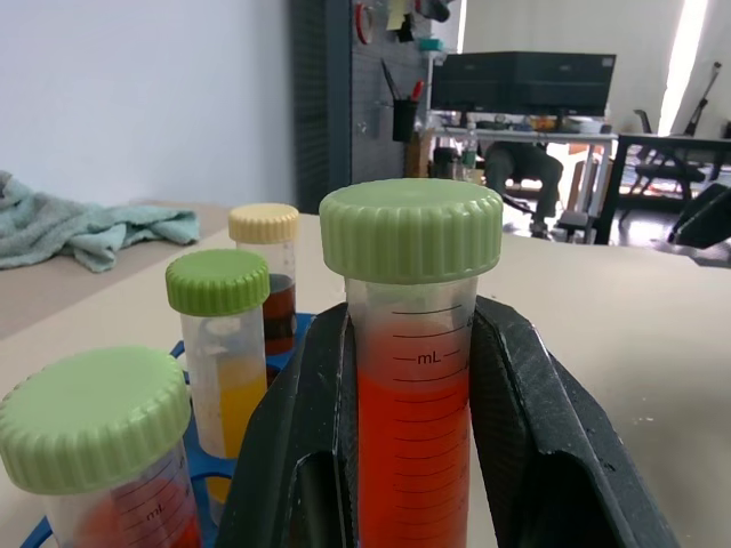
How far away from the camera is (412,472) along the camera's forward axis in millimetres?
90

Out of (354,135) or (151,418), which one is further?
(354,135)

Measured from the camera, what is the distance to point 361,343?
86 mm

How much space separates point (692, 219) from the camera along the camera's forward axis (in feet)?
0.639

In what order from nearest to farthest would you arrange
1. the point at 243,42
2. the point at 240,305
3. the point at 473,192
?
the point at 473,192, the point at 240,305, the point at 243,42

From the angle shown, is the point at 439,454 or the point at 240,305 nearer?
the point at 439,454

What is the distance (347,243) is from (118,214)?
55.6 cm

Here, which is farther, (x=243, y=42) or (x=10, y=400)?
(x=243, y=42)

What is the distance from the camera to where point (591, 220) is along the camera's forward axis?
1.149 meters

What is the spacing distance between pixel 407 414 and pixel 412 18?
1429 mm

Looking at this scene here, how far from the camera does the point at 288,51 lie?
109.3cm

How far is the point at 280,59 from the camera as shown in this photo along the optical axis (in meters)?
1.065

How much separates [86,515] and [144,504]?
1.1 centimetres

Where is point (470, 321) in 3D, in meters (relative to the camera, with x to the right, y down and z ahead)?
(0.019, 0.008, 0.084)

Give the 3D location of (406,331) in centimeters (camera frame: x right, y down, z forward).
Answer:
(0.7, 1.0, 8.0)

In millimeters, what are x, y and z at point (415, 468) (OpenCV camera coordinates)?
(9, 38, 90)

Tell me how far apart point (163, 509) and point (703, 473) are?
0.254 metres

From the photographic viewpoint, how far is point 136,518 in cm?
9.6

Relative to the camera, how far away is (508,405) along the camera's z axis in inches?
2.53

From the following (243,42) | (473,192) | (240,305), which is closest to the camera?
(473,192)

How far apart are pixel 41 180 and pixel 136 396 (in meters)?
0.599

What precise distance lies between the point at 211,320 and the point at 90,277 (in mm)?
377

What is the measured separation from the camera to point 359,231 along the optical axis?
2.84 inches
